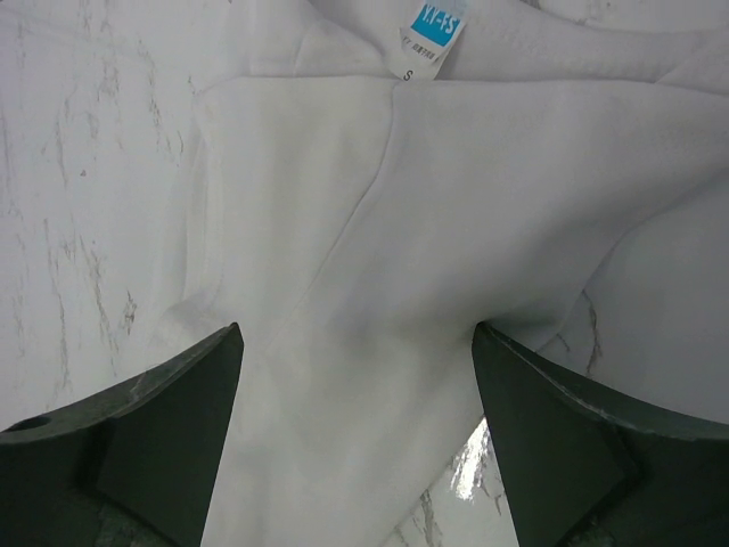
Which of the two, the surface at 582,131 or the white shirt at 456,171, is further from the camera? The white shirt at 456,171.
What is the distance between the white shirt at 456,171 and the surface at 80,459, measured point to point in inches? Around 5.2 in.
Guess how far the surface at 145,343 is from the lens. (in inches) Around 12.5 in.
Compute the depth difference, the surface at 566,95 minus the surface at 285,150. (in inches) Around -2.9 in.
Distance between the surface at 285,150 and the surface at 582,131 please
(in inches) Around 5.0 in.
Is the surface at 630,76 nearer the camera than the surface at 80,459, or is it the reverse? The surface at 80,459.
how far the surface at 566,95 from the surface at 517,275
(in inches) Around 2.2 in.
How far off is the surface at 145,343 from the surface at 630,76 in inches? Around 12.6 in.
